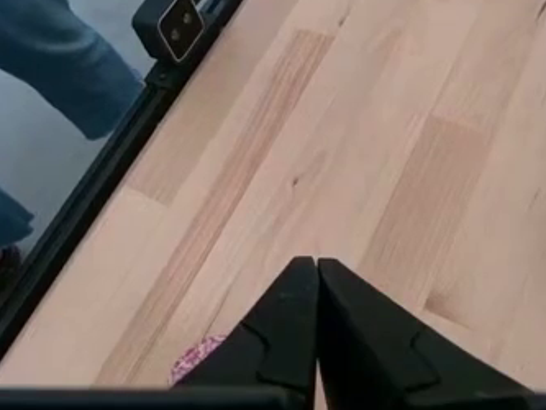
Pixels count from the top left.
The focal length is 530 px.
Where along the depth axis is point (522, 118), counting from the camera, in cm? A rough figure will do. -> 36
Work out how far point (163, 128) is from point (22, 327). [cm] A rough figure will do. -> 18
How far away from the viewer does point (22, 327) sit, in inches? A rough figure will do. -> 15
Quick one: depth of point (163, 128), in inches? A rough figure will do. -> 16
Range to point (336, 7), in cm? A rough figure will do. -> 43
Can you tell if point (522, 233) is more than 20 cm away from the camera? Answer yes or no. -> Yes.
